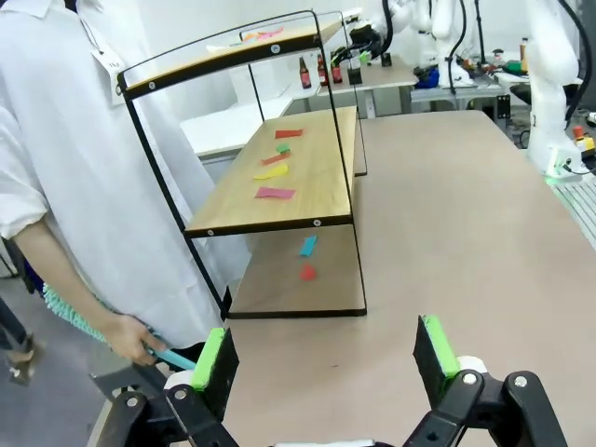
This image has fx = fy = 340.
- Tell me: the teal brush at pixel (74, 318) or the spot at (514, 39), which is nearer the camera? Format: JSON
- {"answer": "teal brush at pixel (74, 318)"}
